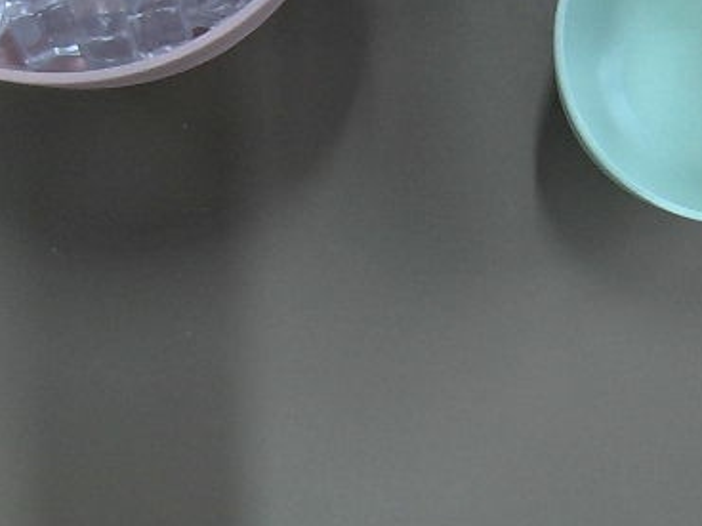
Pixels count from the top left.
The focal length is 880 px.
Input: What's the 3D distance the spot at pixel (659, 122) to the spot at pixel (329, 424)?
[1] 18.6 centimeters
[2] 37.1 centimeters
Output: 1
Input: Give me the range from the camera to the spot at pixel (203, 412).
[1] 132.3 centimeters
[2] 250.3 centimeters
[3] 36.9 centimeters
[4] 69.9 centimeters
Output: 3
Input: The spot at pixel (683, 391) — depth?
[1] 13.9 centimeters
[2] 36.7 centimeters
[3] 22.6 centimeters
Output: 2
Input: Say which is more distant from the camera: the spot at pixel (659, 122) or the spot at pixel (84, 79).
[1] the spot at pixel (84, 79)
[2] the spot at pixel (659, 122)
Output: 2
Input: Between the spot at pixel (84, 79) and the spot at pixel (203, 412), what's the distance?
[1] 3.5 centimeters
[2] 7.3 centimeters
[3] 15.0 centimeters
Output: 3
